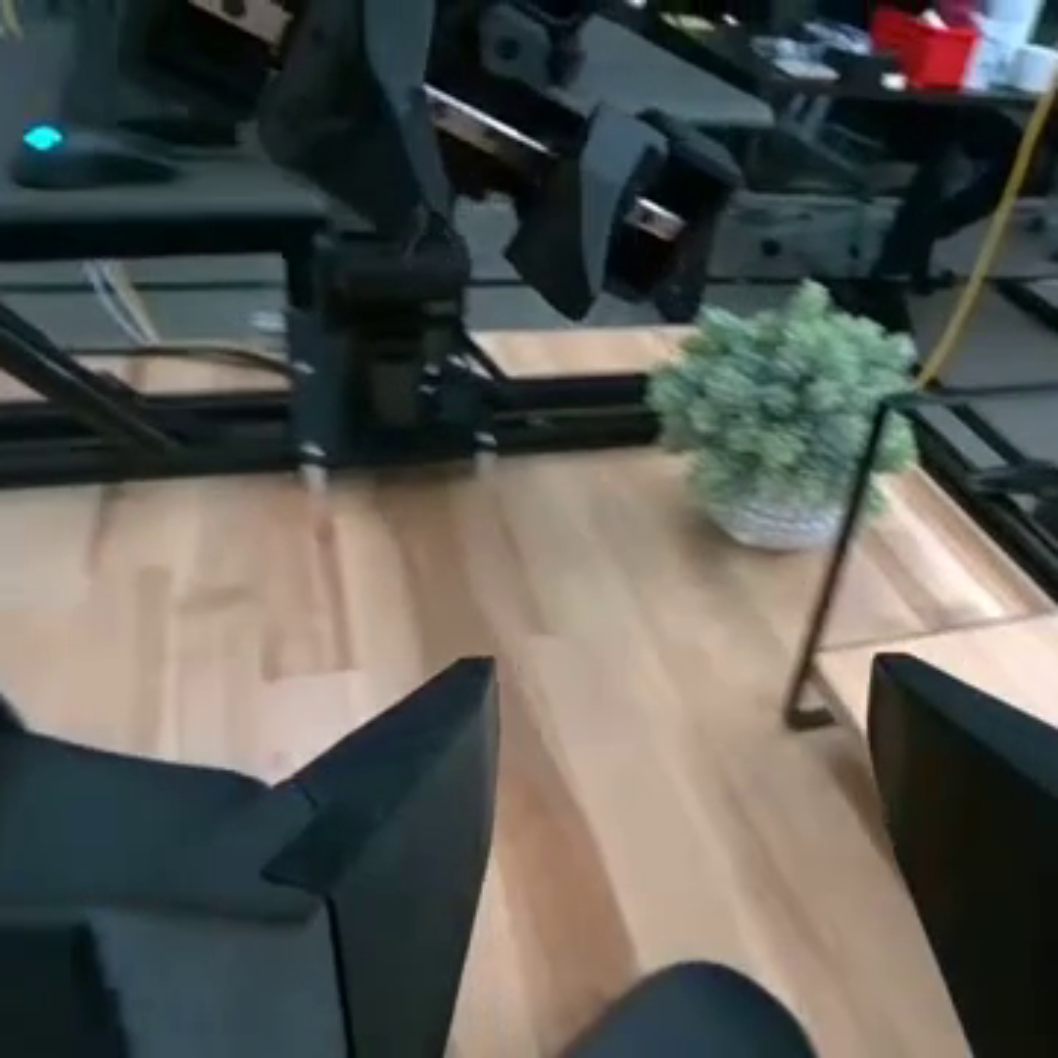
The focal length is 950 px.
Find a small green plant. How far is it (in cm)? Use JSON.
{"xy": [768, 395], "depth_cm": 50.5}
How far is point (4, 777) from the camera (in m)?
0.365
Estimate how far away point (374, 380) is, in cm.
58.5
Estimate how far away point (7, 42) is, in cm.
110.1
